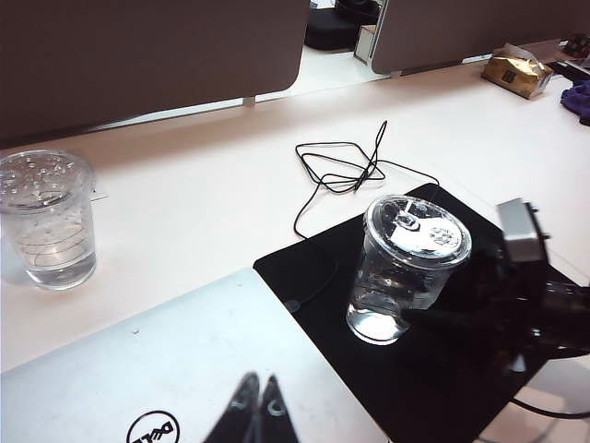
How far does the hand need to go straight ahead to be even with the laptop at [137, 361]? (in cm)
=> 20.5 cm
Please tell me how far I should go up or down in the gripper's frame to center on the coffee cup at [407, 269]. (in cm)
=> 12.3 cm down
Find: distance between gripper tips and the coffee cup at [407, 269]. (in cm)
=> 27.0 cm
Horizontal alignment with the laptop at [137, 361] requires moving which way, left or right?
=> left
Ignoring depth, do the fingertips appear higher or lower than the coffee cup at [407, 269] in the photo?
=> lower
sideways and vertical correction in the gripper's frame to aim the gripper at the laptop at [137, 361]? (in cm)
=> 14.1 cm left, 21.3 cm down
